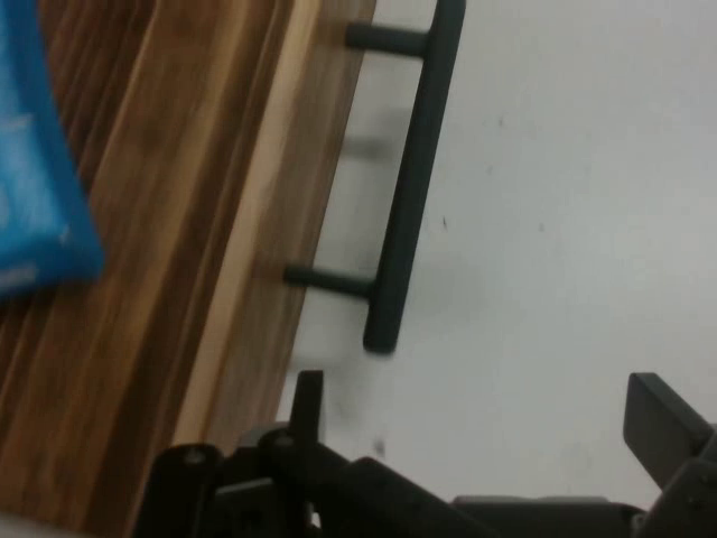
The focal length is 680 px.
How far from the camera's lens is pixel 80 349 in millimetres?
219

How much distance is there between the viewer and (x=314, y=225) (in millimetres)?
356

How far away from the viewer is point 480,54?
416 mm

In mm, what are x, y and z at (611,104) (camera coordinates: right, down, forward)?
(146, -95, 396)

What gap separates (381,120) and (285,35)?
0.16 meters

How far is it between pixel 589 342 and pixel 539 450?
6.1 centimetres

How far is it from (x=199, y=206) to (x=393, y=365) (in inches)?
6.36

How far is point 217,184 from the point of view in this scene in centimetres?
23.4

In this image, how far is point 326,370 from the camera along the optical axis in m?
0.36

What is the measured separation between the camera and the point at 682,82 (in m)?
0.40

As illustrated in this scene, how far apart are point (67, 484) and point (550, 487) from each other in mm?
222

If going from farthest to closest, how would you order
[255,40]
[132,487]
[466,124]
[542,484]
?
[466,124], [542,484], [255,40], [132,487]

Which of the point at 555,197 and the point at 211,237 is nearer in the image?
the point at 211,237

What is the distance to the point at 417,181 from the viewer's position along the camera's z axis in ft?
1.01

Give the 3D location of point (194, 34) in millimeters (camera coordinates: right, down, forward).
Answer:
(-61, -86, 251)

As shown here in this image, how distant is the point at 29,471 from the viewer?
8.22 inches

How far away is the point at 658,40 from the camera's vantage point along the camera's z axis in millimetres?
407

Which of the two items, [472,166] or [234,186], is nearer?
[234,186]

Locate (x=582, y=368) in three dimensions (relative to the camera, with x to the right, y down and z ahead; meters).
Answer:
(0.113, 0.051, 0.347)

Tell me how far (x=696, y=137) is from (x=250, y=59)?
0.27 m

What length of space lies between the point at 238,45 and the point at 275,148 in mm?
42

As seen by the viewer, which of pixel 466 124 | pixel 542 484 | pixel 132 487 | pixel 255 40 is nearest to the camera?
pixel 132 487

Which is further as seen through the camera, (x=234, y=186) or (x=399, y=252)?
(x=399, y=252)
